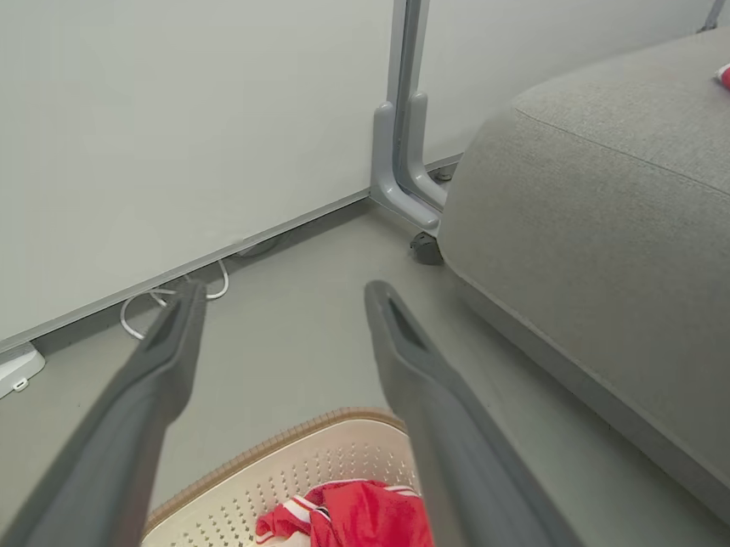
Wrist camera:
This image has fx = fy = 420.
1. The basket wall seen at (256, 503) closer than 0.9 metres to the lens?
(A) Yes
(B) No
A
2. If you measured from the camera, would the point at (712, 171) or the point at (161, 377) be closer?
(A) the point at (161, 377)
(B) the point at (712, 171)
A
3. What is the depth value of the point at (99, 259)?
(A) 0.55 metres
(B) 0.26 metres
A
4. Is the point at (216, 2) in front of the point at (387, 155), as seen from the camera?
(A) Yes
(B) No
A
